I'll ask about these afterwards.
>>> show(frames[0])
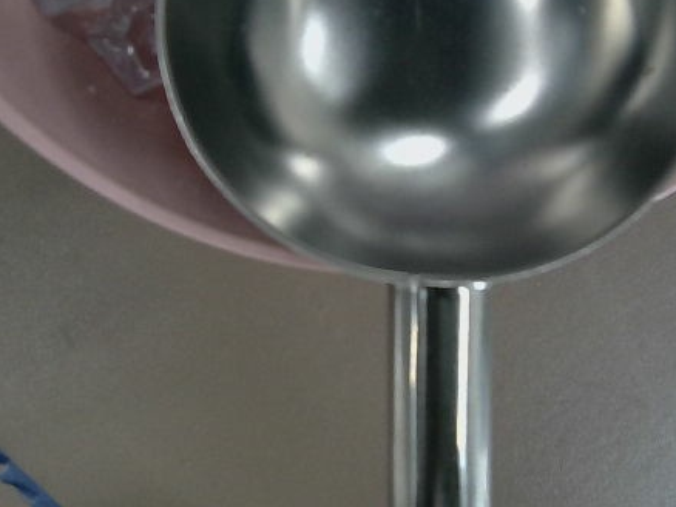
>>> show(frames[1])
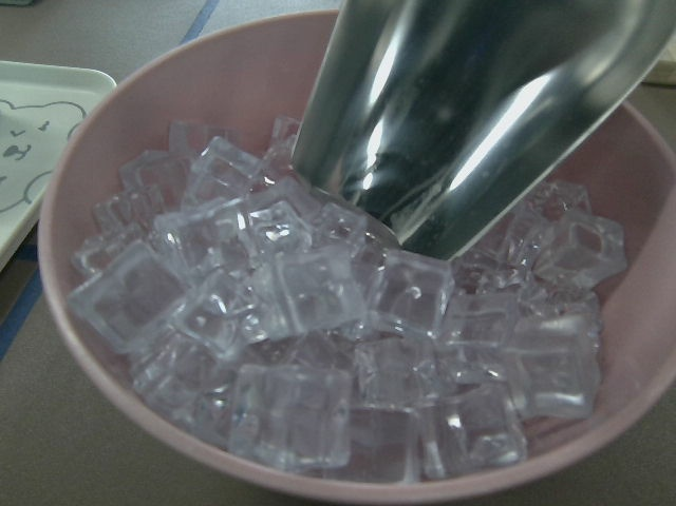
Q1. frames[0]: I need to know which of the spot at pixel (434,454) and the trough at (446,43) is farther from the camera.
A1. The trough at (446,43).

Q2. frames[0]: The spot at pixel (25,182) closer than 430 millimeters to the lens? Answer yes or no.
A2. yes

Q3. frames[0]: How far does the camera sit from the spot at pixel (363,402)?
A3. Roughly 291 millimeters from the viewpoint.

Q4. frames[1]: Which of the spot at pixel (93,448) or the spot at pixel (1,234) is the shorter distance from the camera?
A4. That's the spot at pixel (93,448).

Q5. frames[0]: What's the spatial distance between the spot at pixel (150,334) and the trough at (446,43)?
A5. 175 millimeters or so.

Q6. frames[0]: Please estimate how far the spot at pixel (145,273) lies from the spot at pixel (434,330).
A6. That's roughly 168 millimeters.

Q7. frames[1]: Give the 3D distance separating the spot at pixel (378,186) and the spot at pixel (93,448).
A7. They're about 153 millimeters apart.

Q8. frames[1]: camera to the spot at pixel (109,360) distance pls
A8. The depth is 122 millimeters.

